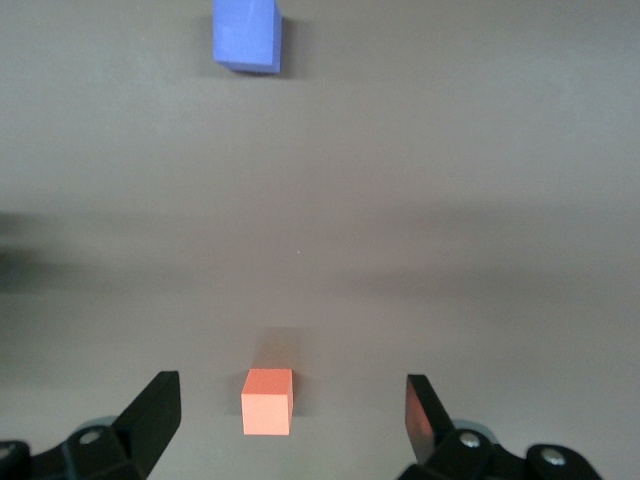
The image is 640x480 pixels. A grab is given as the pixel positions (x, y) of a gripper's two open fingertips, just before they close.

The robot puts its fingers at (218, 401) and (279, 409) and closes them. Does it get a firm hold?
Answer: No

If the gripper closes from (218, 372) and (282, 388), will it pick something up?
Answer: No

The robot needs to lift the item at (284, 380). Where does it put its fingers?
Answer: [[238, 399], [297, 400]]

